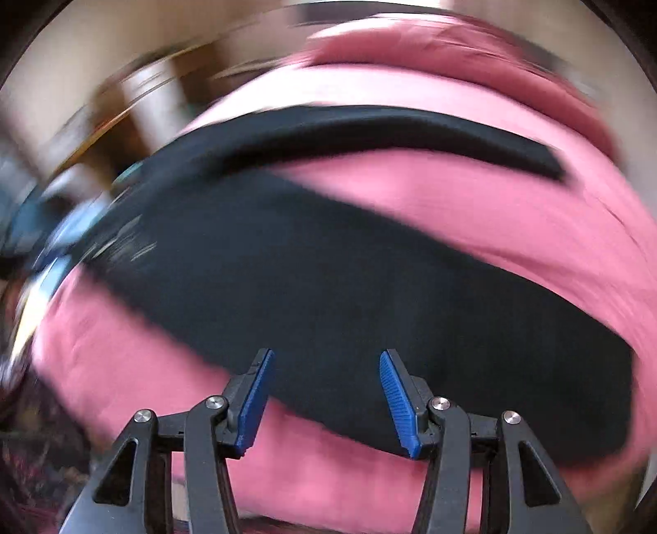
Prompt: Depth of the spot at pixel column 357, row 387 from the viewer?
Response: Depth: 16 cm.

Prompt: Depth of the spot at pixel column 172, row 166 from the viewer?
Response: Depth: 34 cm.

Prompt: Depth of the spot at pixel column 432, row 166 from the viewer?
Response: Depth: 29 cm.

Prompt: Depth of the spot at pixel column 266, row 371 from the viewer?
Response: Depth: 10 cm.

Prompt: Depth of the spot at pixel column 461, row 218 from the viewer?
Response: Depth: 24 cm.

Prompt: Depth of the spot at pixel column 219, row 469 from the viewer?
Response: Depth: 4 cm.

